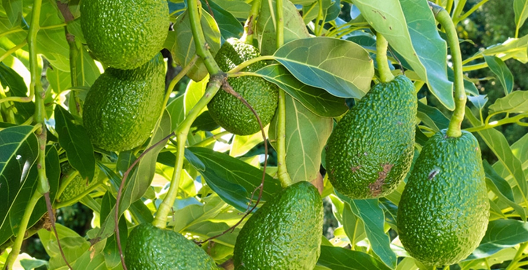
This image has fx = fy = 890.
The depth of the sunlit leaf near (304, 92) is 74.0 cm.
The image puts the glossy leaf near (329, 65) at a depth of 73.7 cm.
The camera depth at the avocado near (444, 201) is 67.2 cm.
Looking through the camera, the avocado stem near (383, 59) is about 72.5 cm away.
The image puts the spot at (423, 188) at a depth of 68.1 cm.
